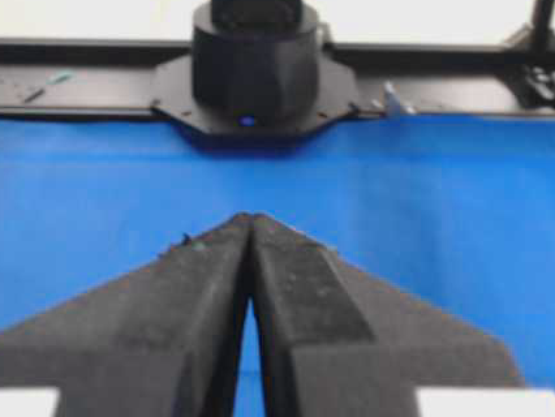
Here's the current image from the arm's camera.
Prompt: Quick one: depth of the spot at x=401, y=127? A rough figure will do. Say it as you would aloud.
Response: Seventy-eight centimetres.

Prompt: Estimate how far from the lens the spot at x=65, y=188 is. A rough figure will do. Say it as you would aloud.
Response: Seventy centimetres.

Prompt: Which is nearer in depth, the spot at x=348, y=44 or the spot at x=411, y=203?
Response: The spot at x=411, y=203.

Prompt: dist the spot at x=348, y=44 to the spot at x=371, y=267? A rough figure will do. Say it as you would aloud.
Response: Thirty-eight centimetres.

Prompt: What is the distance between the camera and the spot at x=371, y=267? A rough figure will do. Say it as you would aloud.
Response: Sixty-two centimetres.

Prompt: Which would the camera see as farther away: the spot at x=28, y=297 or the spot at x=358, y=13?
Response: The spot at x=358, y=13.

